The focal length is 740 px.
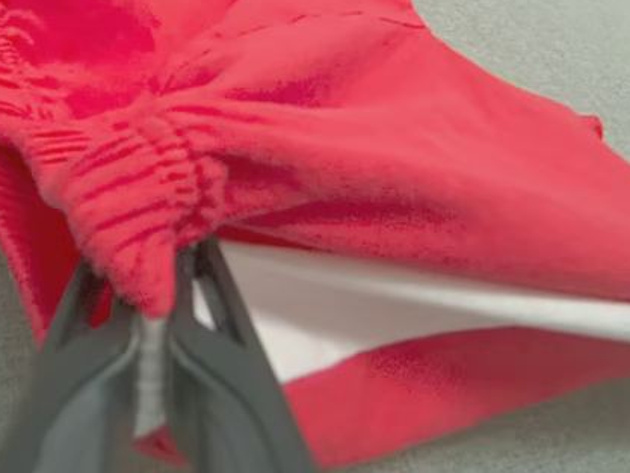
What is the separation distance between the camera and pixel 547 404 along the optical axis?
0.247m

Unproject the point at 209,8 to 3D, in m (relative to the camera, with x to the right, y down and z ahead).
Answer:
(-0.033, -0.073, 0.233)

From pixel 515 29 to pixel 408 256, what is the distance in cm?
30.6

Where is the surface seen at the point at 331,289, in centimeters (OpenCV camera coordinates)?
(0.2, 1.0, 14.3)

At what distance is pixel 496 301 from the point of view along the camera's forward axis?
0.553 ft

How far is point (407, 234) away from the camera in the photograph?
14.9cm

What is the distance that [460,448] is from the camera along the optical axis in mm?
216

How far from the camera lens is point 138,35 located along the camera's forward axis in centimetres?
19.8

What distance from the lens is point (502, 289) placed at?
172mm

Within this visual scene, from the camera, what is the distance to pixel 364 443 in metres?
0.172

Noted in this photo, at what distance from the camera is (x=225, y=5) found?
0.239 m

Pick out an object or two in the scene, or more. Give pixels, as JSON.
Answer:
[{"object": "garment", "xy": [221, 70]}]
